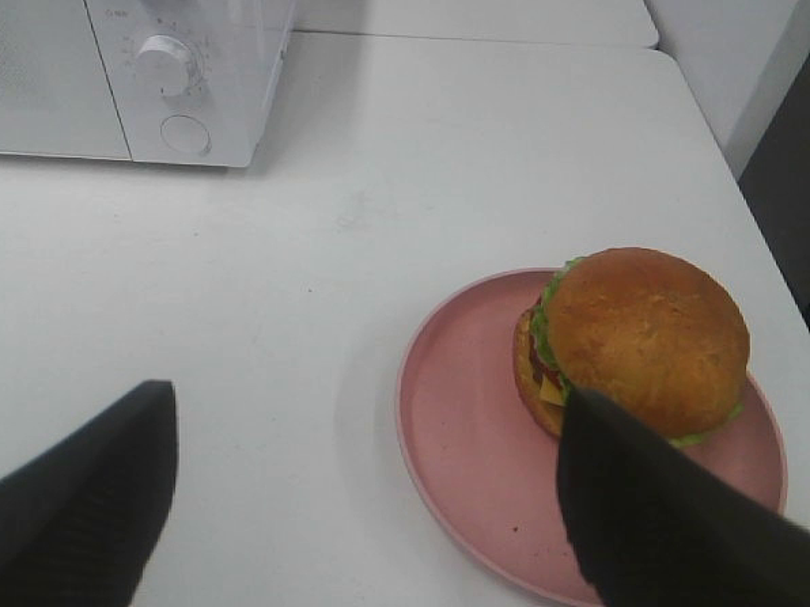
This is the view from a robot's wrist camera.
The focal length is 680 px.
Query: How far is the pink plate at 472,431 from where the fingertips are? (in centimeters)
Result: 28.1
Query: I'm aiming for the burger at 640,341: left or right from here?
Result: right
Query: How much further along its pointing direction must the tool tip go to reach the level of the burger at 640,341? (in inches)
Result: 7.2
